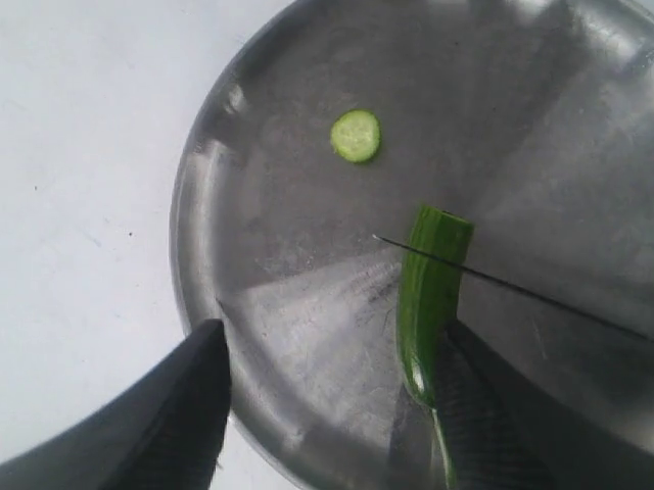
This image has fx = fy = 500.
how far to strafe and how far to raise or lower to aim at the round slice located at 355,132
A) right by 0.012 metres, then down by 0.029 metres B) right by 0.012 metres, then up by 0.029 metres
Answer: B)
gripper has to go left to reach the vegetable located at 430,283?
A) Yes B) No
Answer: B)
I'm aiming for the plate located at 512,106: left or right from here?
A) left B) right
Answer: B)
